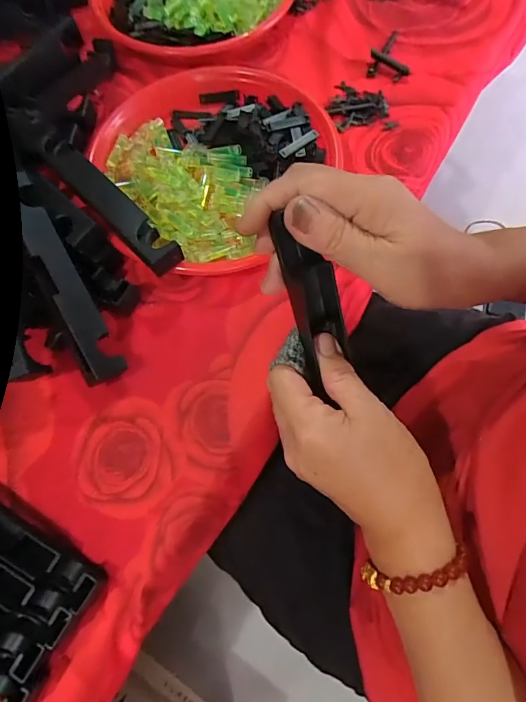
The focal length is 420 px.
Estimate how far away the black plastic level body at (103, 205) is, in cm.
38.3
